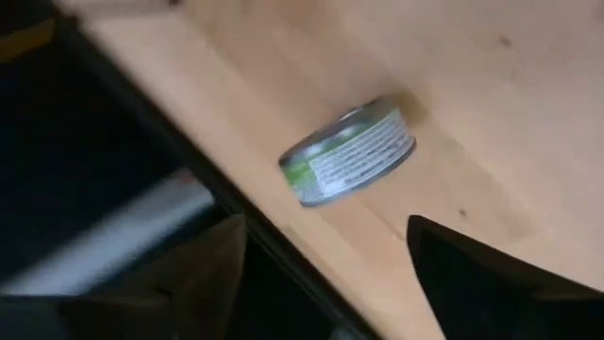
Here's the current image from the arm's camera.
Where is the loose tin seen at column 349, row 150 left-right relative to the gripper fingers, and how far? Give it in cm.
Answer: Roughly 1.5 centimetres to the right.
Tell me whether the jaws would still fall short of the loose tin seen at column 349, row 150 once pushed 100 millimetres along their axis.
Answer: No.
